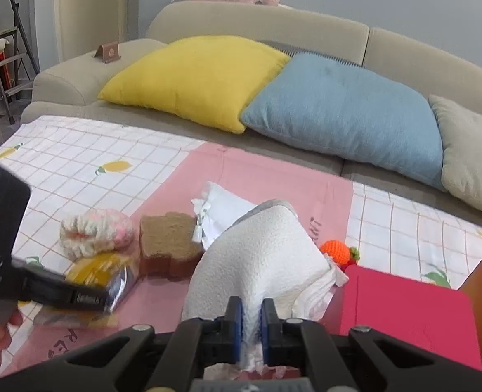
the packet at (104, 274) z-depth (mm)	284
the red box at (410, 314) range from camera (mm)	182
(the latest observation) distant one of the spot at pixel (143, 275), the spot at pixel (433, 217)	spot at pixel (433, 217)
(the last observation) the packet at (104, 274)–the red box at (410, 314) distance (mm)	277
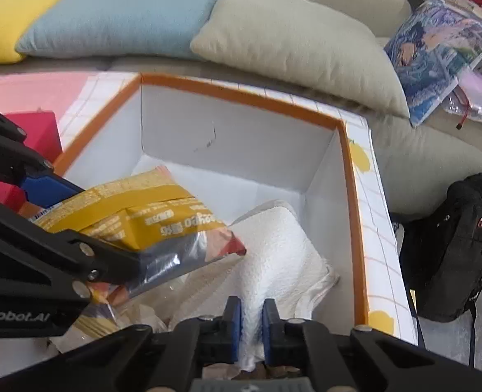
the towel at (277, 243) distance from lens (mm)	161
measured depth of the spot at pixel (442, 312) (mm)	680
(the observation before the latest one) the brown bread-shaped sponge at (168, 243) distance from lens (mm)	321
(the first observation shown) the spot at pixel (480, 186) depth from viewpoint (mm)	454
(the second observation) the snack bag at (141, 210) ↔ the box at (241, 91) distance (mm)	190
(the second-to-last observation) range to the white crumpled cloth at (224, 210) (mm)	294
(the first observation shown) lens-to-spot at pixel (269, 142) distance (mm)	627
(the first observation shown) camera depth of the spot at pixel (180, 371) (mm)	60
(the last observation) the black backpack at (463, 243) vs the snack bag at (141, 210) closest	snack bag
